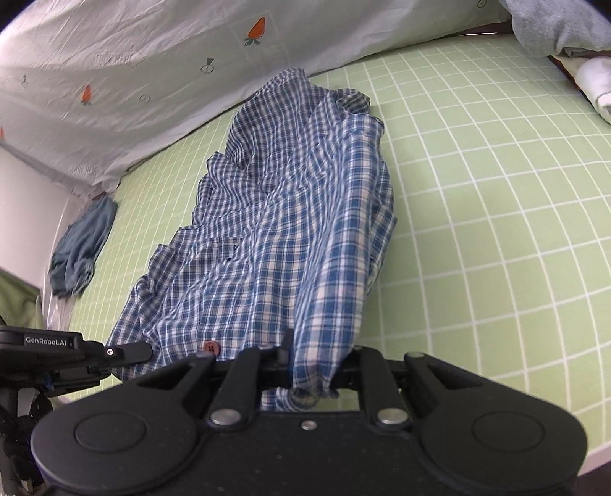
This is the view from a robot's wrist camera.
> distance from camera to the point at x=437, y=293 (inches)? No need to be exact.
9 in.
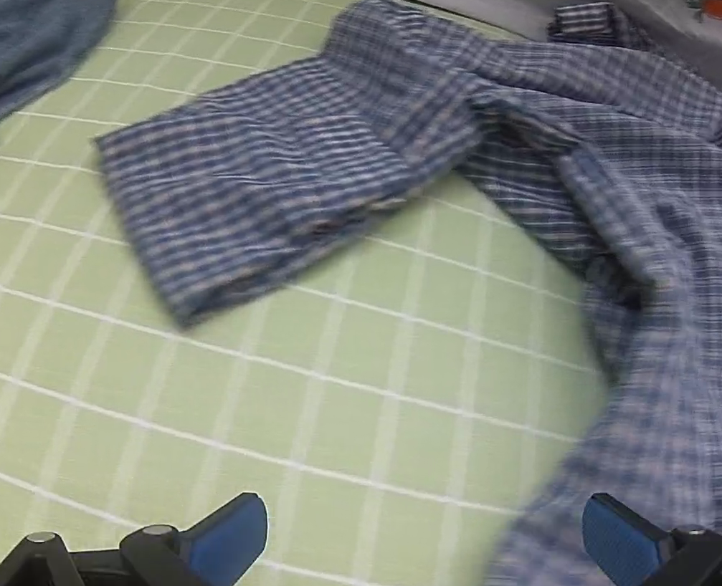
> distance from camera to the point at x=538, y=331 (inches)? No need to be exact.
12 in.
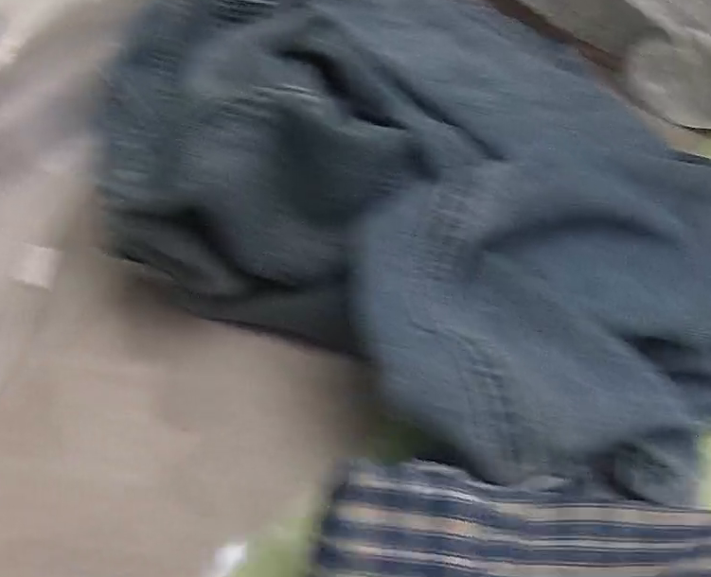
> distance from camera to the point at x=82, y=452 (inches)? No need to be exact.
8 in.
